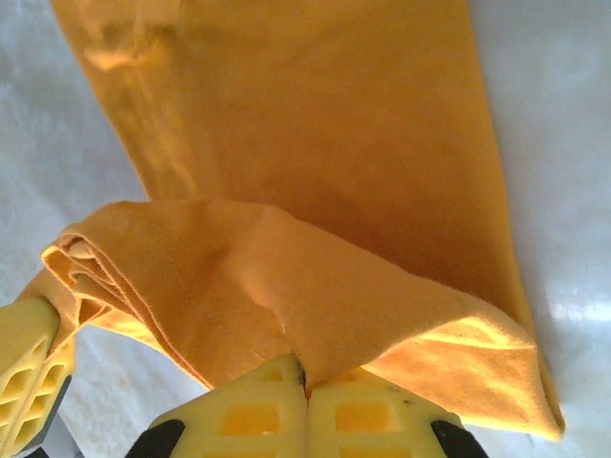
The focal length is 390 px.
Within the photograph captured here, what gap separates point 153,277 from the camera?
4.69 inches

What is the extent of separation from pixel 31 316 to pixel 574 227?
8.34 inches

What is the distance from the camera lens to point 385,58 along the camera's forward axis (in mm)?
147

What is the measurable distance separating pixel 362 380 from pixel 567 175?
0.353 ft

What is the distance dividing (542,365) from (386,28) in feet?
0.486

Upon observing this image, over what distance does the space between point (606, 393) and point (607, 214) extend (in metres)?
0.077

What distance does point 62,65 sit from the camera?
0.833 feet

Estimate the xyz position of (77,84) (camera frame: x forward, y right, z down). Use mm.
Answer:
(253, -148, -94)

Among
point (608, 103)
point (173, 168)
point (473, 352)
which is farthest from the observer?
point (173, 168)

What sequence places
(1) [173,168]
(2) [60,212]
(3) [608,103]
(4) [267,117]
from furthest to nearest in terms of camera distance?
(2) [60,212] → (1) [173,168] → (4) [267,117] → (3) [608,103]

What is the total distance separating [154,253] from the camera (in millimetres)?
123

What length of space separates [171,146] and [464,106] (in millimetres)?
159

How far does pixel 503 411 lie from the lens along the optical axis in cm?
16.5

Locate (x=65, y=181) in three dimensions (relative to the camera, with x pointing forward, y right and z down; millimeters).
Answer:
(310, -192, -38)

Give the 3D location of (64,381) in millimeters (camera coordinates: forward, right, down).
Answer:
(184, -115, 73)

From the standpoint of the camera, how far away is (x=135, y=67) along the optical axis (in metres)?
0.214

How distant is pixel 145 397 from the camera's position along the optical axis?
1.305ft

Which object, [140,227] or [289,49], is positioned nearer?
[140,227]

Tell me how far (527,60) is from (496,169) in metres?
0.037

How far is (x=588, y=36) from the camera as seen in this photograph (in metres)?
0.116

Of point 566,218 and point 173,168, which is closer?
point 566,218

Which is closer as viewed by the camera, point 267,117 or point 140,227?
point 140,227

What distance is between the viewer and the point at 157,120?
0.732ft
